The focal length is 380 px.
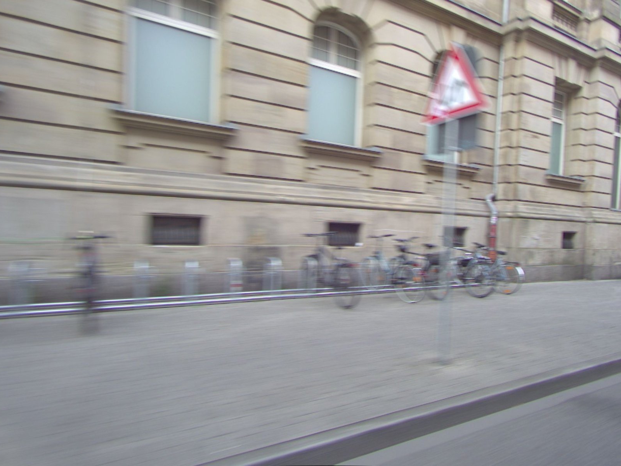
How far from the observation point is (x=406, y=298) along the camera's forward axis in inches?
272

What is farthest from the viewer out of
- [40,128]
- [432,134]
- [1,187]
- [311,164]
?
[311,164]

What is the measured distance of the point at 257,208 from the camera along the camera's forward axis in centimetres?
715

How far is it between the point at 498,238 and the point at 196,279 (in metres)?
7.80

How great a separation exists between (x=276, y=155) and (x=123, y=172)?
2708 mm

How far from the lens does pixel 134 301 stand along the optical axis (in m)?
6.04

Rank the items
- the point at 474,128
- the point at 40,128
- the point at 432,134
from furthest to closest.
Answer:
the point at 40,128
the point at 432,134
the point at 474,128

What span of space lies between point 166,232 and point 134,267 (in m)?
0.94

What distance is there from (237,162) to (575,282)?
912cm

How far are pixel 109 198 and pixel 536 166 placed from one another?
10.7m

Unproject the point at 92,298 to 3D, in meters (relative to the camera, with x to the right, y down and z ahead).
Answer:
(-2.87, 0.83, 5.16)

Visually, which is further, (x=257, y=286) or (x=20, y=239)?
(x=257, y=286)

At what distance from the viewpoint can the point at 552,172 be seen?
1174 centimetres

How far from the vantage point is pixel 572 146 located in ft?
38.0

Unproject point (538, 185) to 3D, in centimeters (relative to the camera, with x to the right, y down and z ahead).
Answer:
(656, -130, 1071)

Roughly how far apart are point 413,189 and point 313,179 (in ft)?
9.00

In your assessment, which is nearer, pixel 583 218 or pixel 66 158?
pixel 66 158

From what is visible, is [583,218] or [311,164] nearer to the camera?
[311,164]

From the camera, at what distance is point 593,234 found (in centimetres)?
1126

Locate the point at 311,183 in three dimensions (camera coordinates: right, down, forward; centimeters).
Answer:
(1, -98, 790)

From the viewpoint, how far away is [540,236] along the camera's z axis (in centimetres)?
1039

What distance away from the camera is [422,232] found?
913cm

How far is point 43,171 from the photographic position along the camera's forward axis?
575cm
